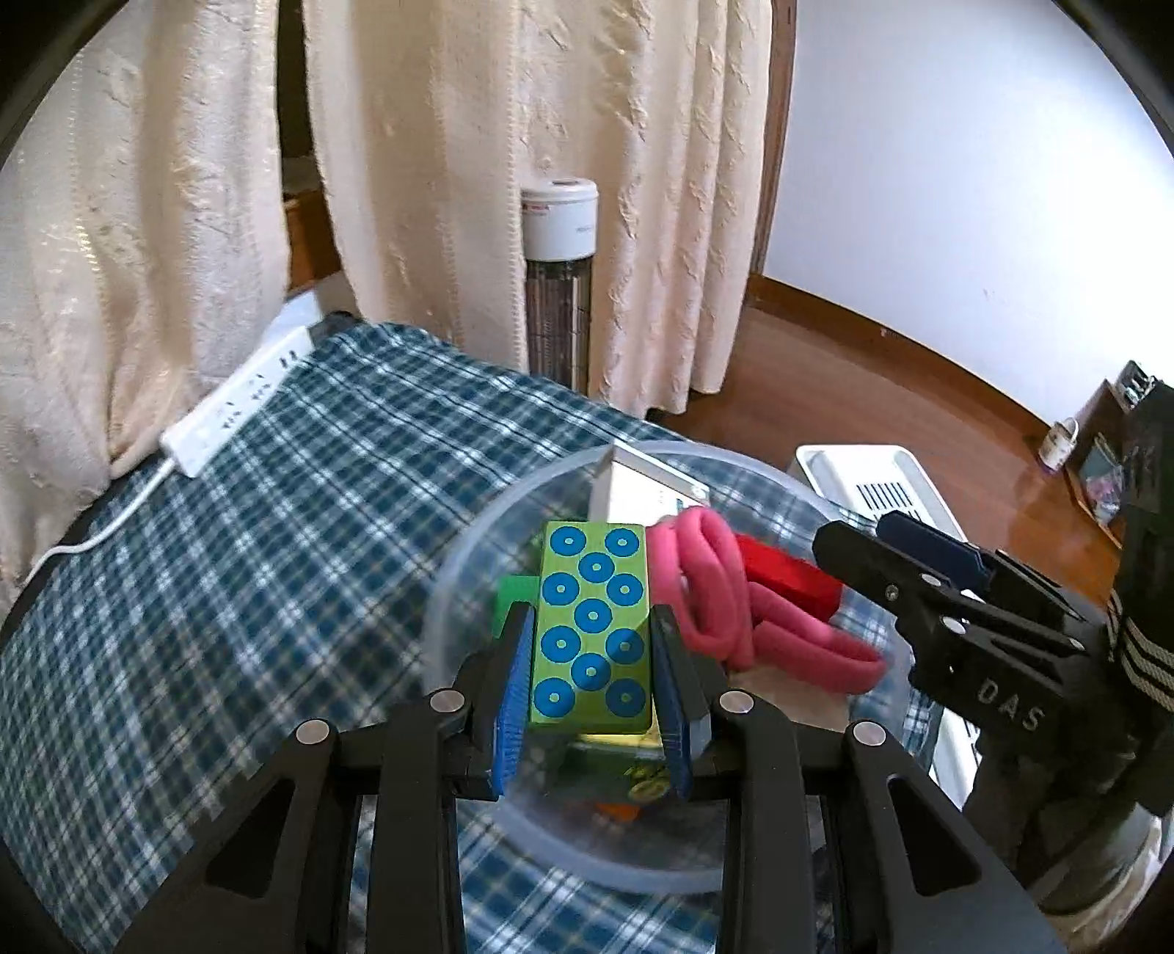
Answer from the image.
I'm curious how wide the green printed block at <588, 674> is. Answer in cm.

Around 2.8cm across.

Find the real distance, not the image one, between the plaid cloth at <263, 597> and the white power strip at <263, 372>. Answer in cm.

Around 23.8cm.

Work out whether the green printed block at <588, 674> or the white power strip at <263, 372> is the more distant one.

The white power strip lies farther out.

Where along the depth axis is the plaid cloth at <263, 597>, counting from the camera in cm?

I'd say 21.5cm.

